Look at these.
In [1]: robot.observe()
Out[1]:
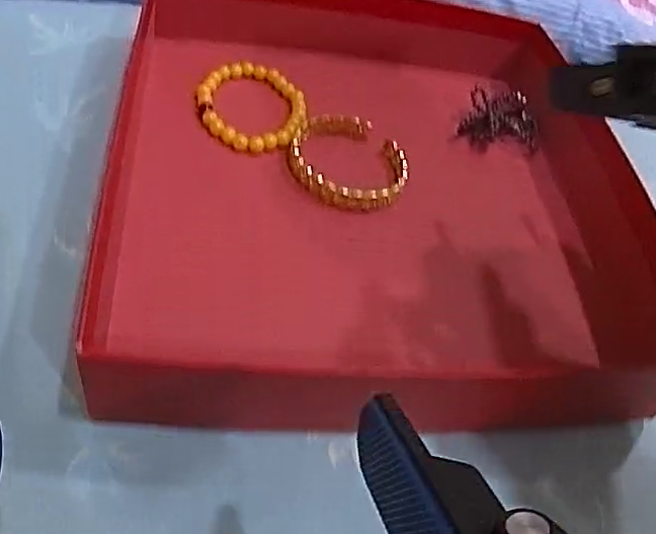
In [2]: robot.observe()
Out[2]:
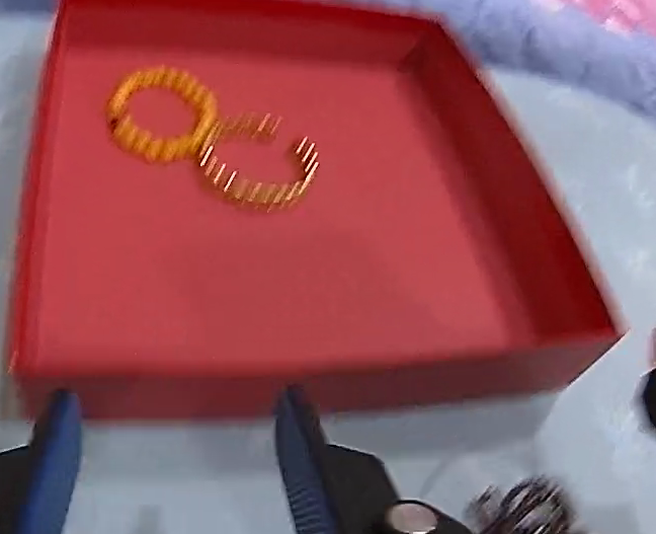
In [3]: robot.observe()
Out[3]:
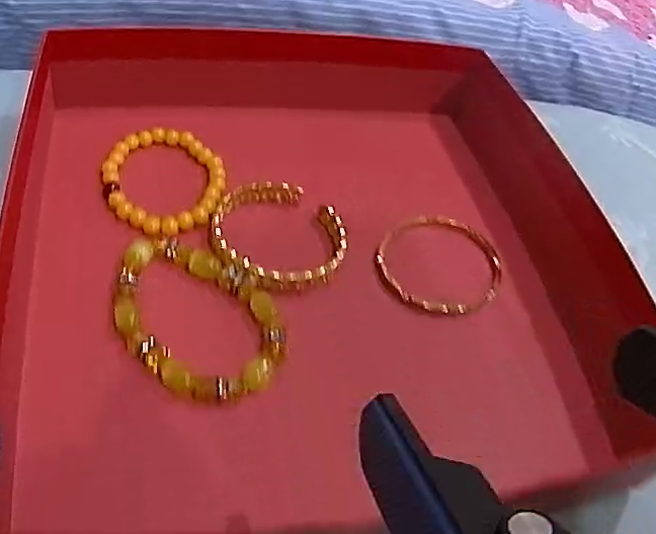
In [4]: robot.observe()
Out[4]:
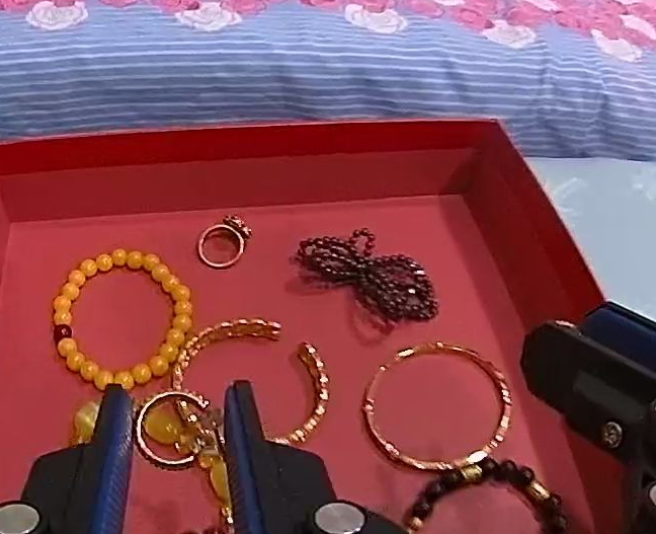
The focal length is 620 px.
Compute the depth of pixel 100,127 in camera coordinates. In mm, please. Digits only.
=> 326
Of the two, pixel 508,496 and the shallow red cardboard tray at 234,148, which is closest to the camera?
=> pixel 508,496
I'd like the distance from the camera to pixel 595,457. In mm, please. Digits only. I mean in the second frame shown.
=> 269
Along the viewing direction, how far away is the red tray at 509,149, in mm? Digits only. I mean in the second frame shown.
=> 322
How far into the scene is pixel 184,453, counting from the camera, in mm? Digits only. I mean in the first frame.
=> 199
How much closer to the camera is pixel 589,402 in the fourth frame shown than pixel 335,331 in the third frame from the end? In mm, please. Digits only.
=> 146
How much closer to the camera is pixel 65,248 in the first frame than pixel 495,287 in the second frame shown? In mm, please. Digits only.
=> 74
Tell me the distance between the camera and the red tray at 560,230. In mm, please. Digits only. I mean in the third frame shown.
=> 280
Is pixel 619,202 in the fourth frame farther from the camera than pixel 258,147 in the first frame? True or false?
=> true
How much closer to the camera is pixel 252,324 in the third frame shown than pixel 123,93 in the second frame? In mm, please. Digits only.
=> 75
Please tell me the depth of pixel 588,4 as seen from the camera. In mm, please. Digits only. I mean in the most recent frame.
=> 452
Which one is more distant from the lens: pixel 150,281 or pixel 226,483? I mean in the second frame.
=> pixel 150,281
